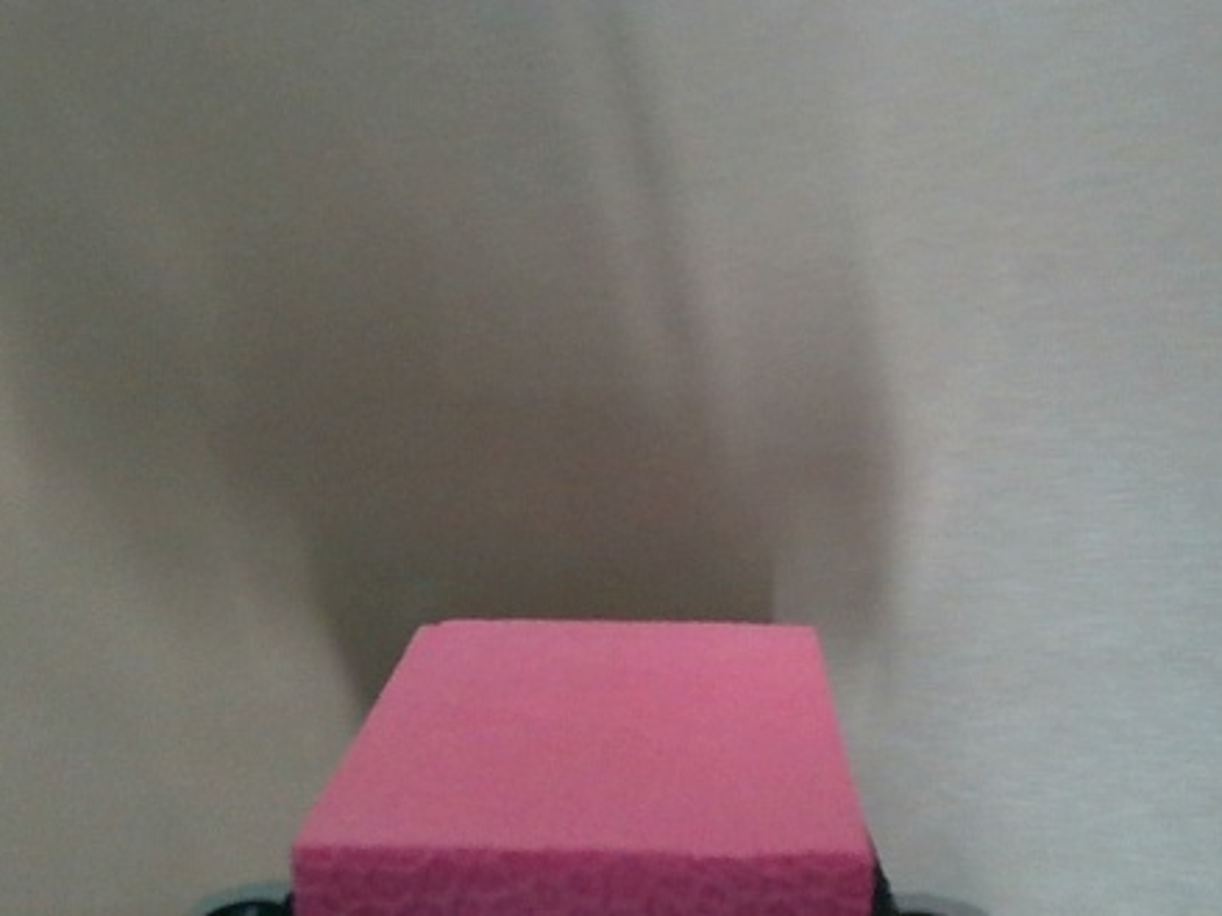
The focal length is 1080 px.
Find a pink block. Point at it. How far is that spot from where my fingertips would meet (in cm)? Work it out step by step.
Where the fingertips would meet: pixel (612, 868), depth ≈ 16.4 cm
Pink block: pixel (588, 864), depth ≈ 11.0 cm
Ahead = object depth − fingertip depth = 11.0 − 16.4 = -5.4 cm
Right of the fingertips ≈ 0.1 cm
Down from the fingertips ≈ -2.1 cm
Total distance = √(ahead² + right² + down²) = √((-5.4)² + 0.1² + (-2.1)²) = 5.8 cm
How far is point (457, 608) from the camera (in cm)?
18.5
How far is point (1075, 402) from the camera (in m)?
0.167
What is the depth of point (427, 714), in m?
0.139
